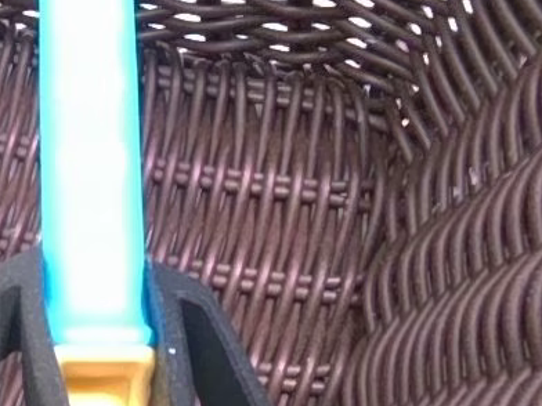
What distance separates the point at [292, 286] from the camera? 21.2 centimeters.
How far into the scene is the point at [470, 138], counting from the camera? 18.9 centimeters.
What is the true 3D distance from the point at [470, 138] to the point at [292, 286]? 5.0 centimeters.
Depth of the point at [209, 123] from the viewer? 23.0 centimeters.
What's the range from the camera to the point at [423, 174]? 20.4 centimeters.
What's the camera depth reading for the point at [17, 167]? 22.3 centimeters.
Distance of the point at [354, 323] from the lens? 21.0 centimeters.
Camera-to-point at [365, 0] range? 21.1 centimeters.
